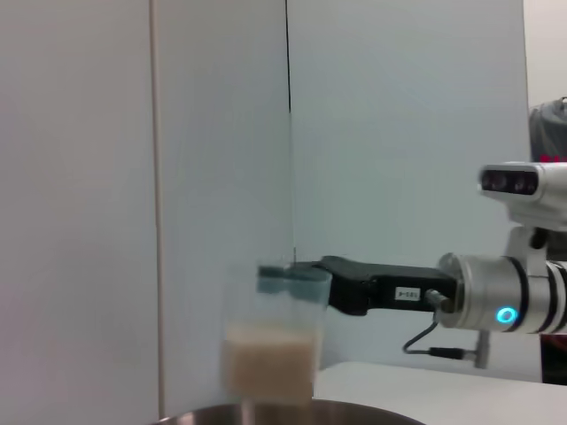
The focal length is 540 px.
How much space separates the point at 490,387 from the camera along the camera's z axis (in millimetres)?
750

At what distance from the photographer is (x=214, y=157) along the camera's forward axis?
2.409 ft

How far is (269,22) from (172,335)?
56.3 cm

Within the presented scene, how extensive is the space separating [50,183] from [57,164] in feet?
0.07

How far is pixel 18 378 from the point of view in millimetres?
462

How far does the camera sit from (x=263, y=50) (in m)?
0.90

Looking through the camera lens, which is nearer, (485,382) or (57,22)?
(57,22)

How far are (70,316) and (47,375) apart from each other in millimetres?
54

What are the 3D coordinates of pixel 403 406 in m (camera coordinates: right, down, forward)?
(0.157, 0.239, 0.677)

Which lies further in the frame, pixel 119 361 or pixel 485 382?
pixel 485 382

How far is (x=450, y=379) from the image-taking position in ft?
2.59

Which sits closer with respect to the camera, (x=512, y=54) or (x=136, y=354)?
(x=136, y=354)

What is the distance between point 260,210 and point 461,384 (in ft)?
1.26

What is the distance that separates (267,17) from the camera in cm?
91.7

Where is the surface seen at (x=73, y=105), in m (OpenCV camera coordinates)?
(-0.194, -0.104, 0.516)

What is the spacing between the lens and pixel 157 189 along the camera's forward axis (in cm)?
61.9

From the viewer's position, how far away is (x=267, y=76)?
0.90m

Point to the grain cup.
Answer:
[273,340]
